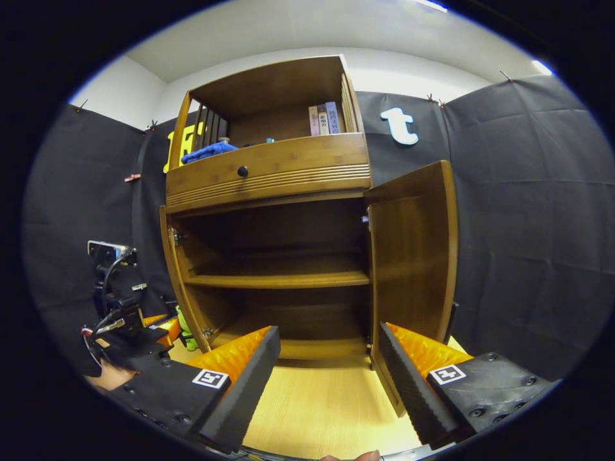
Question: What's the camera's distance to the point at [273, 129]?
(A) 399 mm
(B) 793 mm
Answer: B

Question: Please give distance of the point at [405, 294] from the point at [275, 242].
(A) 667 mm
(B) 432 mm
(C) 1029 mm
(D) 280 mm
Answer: A

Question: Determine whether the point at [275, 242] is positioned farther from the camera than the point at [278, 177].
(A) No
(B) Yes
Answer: B

